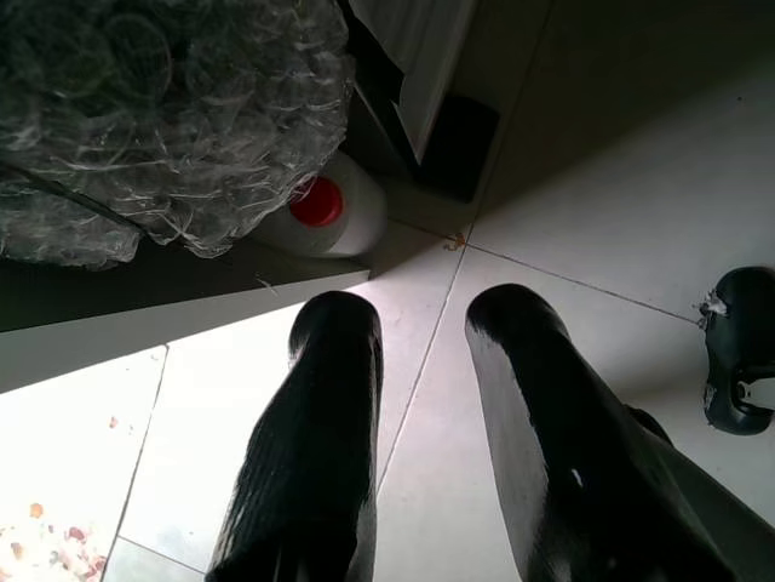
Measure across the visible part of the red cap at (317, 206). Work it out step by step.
True span ≈ 4.2 cm
Endpoints: (301, 223), (338, 187)
Apparent span = √((338 − 301)² + (223 − 187)²) = 52 px
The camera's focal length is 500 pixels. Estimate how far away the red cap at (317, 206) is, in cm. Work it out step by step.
Distance = focal length × true span ÷ apparent span = 500 × 4.2 ÷ 52 = 40.4 cm
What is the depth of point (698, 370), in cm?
59.9
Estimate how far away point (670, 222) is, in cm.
59.0
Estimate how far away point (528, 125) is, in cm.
60.6
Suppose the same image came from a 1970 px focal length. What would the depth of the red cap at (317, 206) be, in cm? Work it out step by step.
Distance = focal length × true span ÷ apparent span = 1970 × 4.2 ÷ 52 = 159.1 cm
